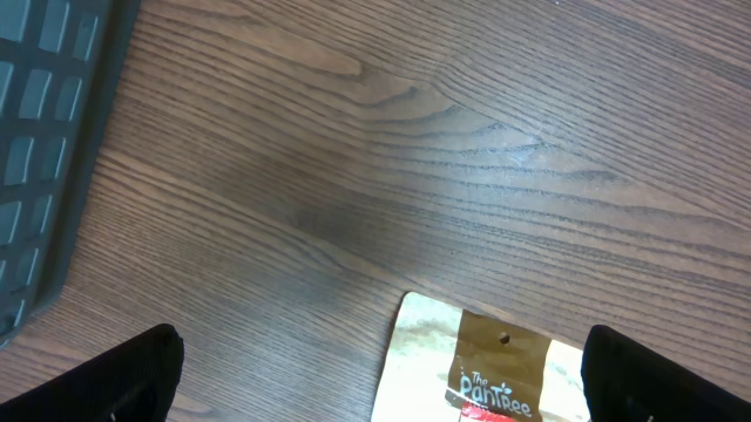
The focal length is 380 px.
The distance from the fingertips to the packet is 19.7 cm.
